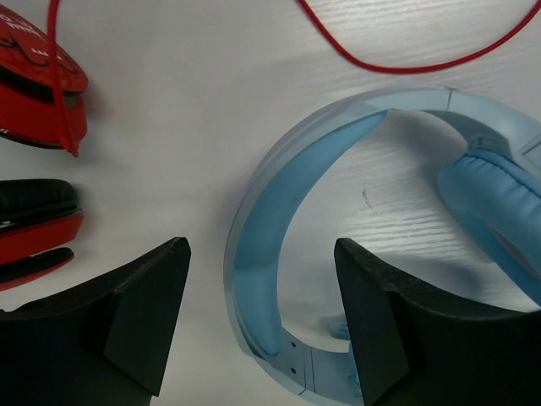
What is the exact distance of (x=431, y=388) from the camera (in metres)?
0.07

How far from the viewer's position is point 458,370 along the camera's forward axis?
5.6 cm

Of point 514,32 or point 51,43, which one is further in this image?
point 514,32

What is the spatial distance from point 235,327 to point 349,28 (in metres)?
0.18

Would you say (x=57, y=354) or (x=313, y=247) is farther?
(x=313, y=247)

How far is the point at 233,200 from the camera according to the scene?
8.80 inches

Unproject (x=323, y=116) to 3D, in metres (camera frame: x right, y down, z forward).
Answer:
(0.023, -0.041, 0.149)

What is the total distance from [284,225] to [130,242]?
13.3 cm

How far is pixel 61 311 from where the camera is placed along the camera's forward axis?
0.219 feet

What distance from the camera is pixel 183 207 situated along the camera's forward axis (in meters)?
0.23

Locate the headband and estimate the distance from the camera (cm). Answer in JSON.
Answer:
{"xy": [258, 279], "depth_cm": 17.2}

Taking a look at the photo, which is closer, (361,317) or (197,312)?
(361,317)

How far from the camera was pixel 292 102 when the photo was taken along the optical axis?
20.2 centimetres

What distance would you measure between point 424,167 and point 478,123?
0.226 feet

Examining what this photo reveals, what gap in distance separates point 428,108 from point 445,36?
7.9cm

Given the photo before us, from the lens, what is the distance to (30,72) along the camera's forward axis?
0.15 m

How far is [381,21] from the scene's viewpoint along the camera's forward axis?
0.19 m

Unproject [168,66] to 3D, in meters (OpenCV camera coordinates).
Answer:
(-0.064, -0.086, 0.201)
